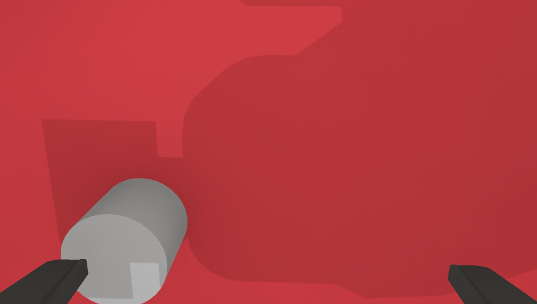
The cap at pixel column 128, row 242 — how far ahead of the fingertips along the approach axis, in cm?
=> 0.5
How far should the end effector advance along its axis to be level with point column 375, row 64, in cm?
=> 2.8
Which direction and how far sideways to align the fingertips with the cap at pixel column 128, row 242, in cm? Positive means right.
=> -3.3
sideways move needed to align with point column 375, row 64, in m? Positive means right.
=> +0.028
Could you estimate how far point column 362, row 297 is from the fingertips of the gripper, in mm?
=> 49
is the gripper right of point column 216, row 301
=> yes
